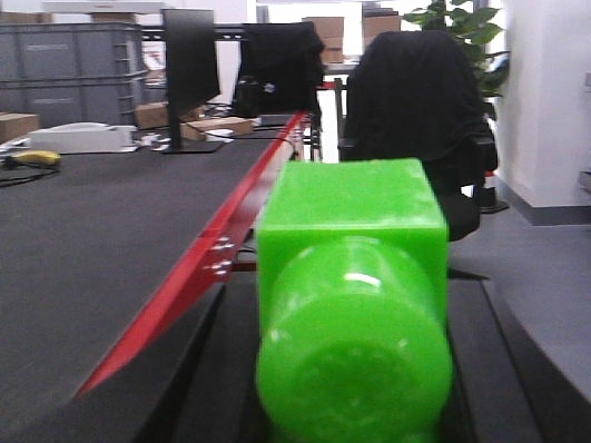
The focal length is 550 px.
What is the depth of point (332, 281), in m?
0.080
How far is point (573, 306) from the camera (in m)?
2.195
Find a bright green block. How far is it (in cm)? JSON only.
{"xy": [354, 363], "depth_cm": 7.7}
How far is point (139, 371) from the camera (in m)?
0.084
